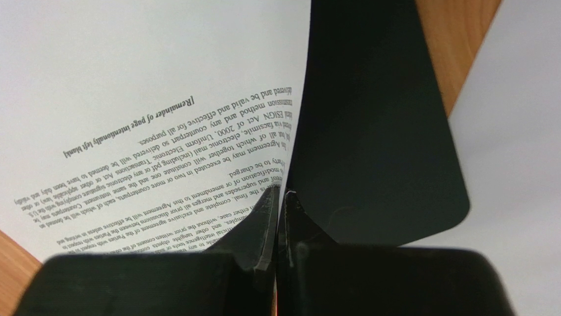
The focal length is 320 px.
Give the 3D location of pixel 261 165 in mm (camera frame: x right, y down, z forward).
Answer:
(-9, 4, 147)

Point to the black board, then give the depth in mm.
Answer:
(373, 114), 130 mm

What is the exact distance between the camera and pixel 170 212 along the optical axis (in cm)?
16.5

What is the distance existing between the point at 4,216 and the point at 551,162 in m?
0.28

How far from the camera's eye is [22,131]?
14.5 centimetres

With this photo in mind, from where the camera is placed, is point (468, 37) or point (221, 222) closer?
point (468, 37)

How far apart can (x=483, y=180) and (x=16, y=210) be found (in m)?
0.24

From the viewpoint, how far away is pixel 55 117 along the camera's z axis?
0.14 meters

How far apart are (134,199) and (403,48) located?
0.466 ft

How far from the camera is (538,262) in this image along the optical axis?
0.17m

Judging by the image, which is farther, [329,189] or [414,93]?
[329,189]

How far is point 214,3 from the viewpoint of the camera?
4.57 inches

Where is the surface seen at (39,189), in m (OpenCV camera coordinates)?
(-0.125, 0.016, 0.162)

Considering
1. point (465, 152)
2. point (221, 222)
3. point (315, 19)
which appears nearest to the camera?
point (315, 19)

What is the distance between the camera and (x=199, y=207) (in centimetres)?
16.2

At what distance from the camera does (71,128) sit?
0.14m

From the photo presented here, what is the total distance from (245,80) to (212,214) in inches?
2.90

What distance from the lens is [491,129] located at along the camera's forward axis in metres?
0.14
